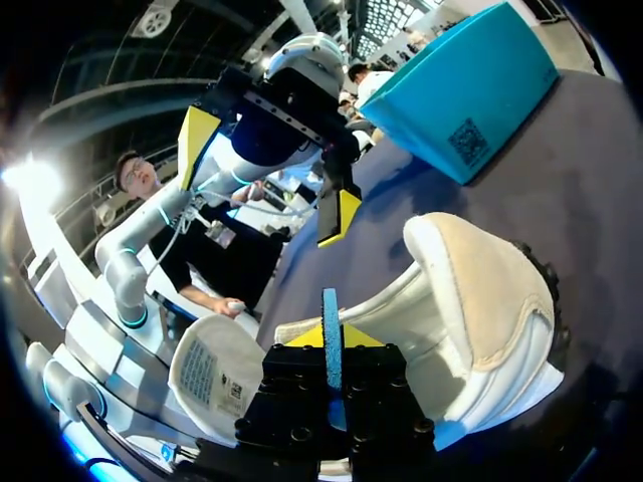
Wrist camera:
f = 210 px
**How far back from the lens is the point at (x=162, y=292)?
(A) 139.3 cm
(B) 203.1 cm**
B

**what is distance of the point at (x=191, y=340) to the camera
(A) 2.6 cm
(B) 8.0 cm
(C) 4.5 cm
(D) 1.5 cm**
B

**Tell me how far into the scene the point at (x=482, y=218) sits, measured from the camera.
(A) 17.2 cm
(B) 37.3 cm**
A

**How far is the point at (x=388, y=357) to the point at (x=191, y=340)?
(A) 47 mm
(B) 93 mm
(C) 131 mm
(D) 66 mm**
B

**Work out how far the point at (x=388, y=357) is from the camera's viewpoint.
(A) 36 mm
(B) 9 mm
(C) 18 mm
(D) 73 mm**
D

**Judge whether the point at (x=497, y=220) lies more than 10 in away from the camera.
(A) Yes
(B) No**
B

